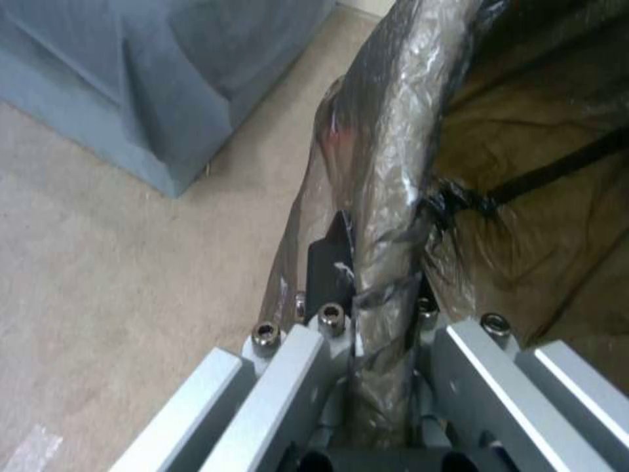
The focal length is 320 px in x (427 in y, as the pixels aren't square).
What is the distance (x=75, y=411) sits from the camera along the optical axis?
1.428 ft

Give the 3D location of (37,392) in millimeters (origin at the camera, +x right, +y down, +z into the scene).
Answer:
(-386, 160, 444)

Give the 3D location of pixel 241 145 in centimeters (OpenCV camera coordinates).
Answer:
(-16.3, -15.9, 71.9)

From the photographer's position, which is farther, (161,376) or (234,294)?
(234,294)

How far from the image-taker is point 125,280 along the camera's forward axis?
540 millimetres

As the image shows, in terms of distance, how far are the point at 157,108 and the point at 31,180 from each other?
38.4 cm

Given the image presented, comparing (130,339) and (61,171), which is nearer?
(130,339)

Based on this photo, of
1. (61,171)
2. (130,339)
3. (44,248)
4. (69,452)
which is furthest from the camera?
(61,171)

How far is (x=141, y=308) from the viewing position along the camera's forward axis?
517 millimetres

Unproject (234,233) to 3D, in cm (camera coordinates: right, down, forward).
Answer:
(-15.0, -0.9, 60.6)

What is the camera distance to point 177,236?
593 millimetres

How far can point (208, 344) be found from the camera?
49.9cm

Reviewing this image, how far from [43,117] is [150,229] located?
0.349 meters

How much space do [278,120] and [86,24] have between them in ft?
1.335

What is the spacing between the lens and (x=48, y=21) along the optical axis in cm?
45.6

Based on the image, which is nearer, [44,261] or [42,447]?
[42,447]

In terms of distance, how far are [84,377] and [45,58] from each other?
1.367 feet

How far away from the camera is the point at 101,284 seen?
53.3cm

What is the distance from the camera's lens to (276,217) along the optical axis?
0.629m

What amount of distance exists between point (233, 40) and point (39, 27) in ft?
0.915

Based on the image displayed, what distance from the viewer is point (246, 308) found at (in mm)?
533

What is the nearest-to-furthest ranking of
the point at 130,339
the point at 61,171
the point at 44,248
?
the point at 130,339, the point at 44,248, the point at 61,171

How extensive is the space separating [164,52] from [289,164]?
315 millimetres
